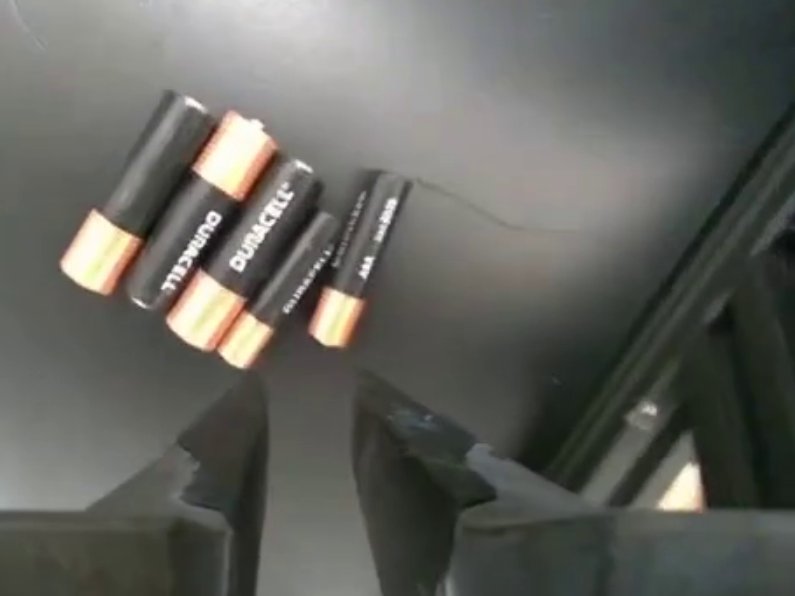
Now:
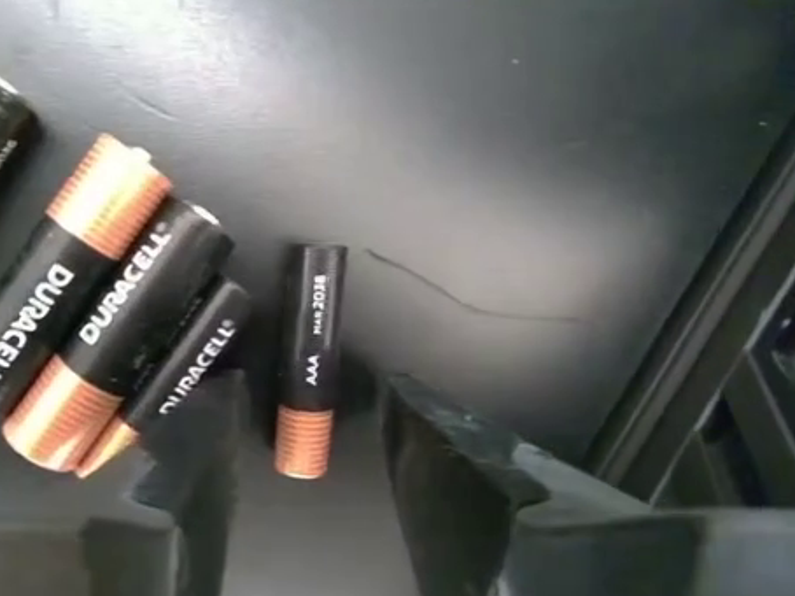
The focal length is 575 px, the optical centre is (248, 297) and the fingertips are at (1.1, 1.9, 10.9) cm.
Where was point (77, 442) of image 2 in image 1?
[217, 329]
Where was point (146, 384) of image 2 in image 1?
[262, 289]
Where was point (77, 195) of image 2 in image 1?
[214, 156]
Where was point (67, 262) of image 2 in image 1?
[216, 207]
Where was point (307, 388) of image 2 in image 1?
[357, 279]
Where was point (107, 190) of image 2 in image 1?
[235, 152]
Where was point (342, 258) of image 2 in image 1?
[406, 188]
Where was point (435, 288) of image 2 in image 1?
[475, 210]
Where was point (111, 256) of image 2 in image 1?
[238, 199]
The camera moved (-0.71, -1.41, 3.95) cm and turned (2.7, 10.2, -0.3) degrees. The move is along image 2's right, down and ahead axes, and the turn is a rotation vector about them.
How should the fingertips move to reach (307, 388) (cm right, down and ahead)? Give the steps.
Match in image 1: (357, 279)
Lens distortion: small
With the camera's turn undone = (357, 279) rotated by (-2.7, -10.2, 0.3) degrees = (253, 307)
Shift in y = 307 - 388 = -81 px
Pixels from centre = 307 - 297 = 10 px
Depth = (focal length * move down - pixels from centre * move ahead) / shift = (575 * (-1.41) - 10 * 3.95) / (-81) = (-810.75 - 39.5) / (-81) = -850.25 / (-81) = 10.5 cm
Right of the camera = (x - centre x) * depth / focal length = (307 - 248) * 10.5 / 575 = 1.1 cm
Down from the camera = (y - centre y) * depth / focal length = (388 - 297) * 10.5 / 575 = 1.7 cm
Offset = (right, down, depth) - fingertips = (1.1, 1.7, 10.5) - (1.1, 1.9, 10.9) = (0.0, -0.2, -0.4) cm
Between the fingers? yes
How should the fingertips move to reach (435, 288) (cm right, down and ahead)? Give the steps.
Match in image 1: (475, 210)
Lens distortion: small
With the camera's turn undone = (475, 210) rotated by (-2.7, -10.2, 0.3) degrees = (363, 242)
Shift in x = 363 - 435 = -72 px
Pixels from centre = 363 - 248 = 115 px
Depth = (focal length * move right - pixels from centre * move ahead) / shift = (575 * (-0.71) - 115 * 3.95) / (-72) = (-408.25 - 454.25) / (-72) = -862.5 / (-72) = 12.0 cm
Right of the camera = (x - centre x) * depth / focal length = (435 - 248) * 12.0 / 575 = 3.9 cm
Down from the camera = (y - centre y) * depth / focal length = (288 - 297) * 12.0 / 575 = -0.2 cm
Offset = (right, down, depth) - fingertips = (3.9, -0.2, 12.0) - (1.1, 1.9, 10.9) = (2.8, -2.1, 1.1) cm
Between the fingers? no
